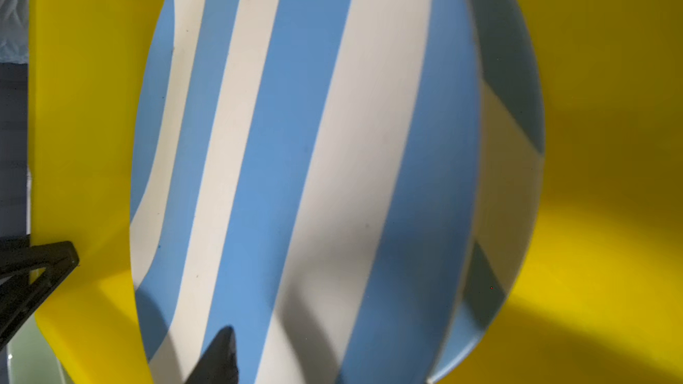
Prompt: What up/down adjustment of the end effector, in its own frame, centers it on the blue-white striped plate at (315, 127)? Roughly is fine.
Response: up by 0.05 metres

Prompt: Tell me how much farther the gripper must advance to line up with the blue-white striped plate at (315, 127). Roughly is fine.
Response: about 0.02 metres

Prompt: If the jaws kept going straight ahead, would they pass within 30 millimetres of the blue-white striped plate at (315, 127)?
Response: no

